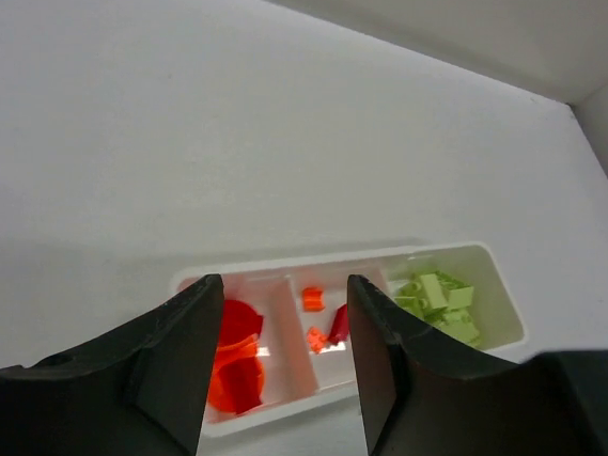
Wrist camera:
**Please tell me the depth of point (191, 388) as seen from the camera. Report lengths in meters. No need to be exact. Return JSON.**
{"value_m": 0.11}

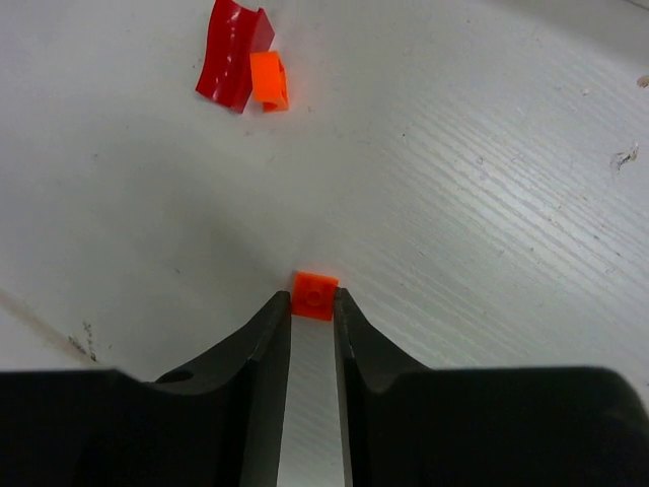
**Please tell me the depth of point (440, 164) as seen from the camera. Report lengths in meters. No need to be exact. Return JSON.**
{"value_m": 0.15}

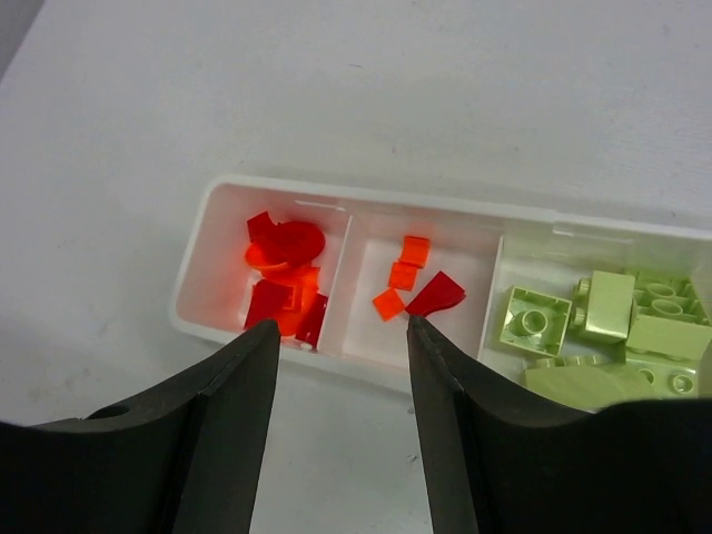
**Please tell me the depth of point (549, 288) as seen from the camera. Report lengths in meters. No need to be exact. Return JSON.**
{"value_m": 0.25}

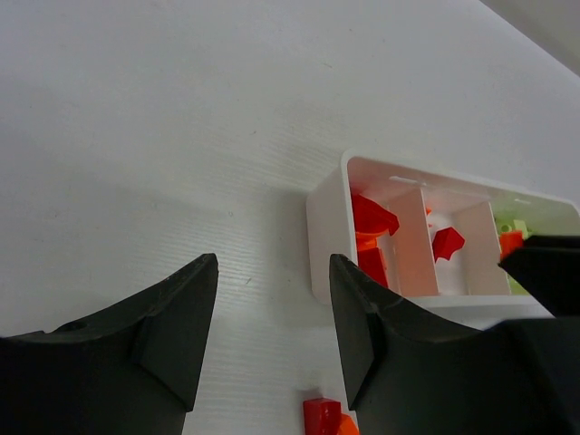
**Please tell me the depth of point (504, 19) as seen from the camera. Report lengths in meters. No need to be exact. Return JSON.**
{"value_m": 0.57}

